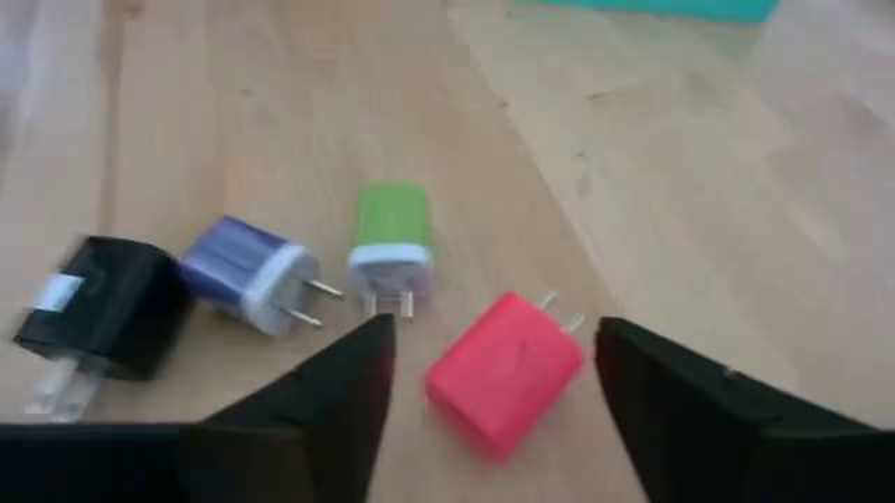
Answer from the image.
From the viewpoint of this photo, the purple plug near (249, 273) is 14.6 cm away.
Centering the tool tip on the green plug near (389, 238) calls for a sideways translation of 3.1 cm to the left.
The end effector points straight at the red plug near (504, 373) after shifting 0.5 cm to the right and 2.1 cm down.
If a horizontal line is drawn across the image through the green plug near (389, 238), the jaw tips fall below it.
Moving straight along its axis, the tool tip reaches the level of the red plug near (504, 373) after 1.1 cm.
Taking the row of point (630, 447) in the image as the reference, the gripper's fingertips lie above it.
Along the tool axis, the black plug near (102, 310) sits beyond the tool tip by 2.5 cm.
